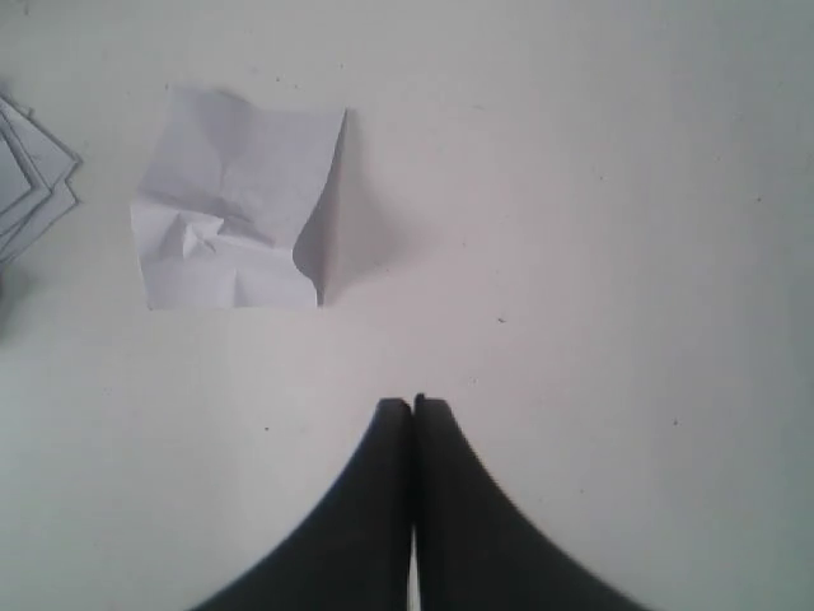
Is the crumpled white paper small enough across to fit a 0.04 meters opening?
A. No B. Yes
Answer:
A
